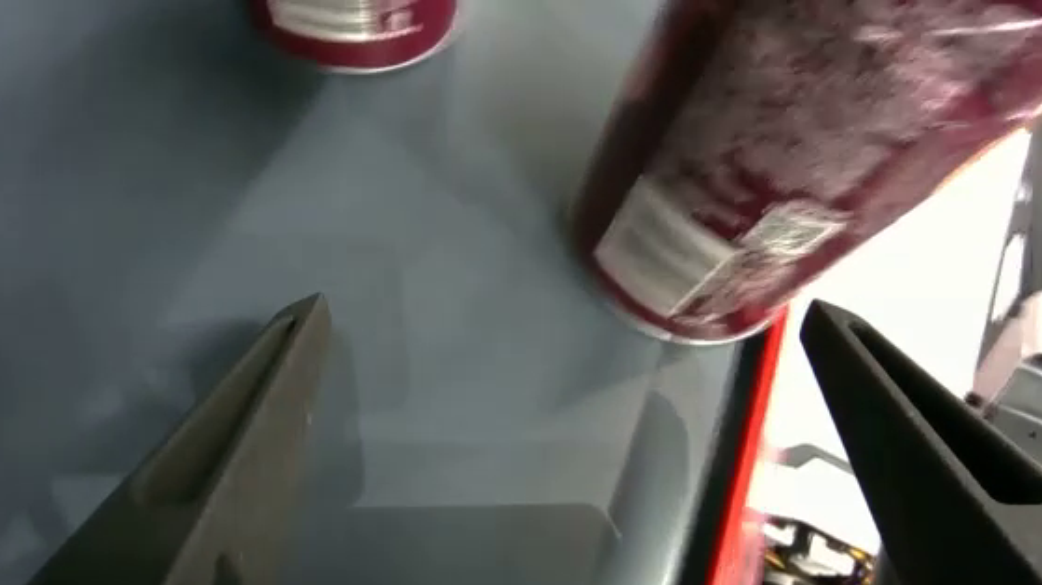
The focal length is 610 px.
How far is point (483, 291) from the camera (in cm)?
15.7
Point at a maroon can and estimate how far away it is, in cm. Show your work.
Pixel: (362, 36)
Edge pixels: (271, 36), (450, 36)
Apparent size = 450 - 271 = 179 px
Real size: about 4.9 cm
Distance = focal length * real size / apparent size = 610 * 4.9 / 179 = 16.7 cm
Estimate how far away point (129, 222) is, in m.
0.151
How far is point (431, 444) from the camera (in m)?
0.142
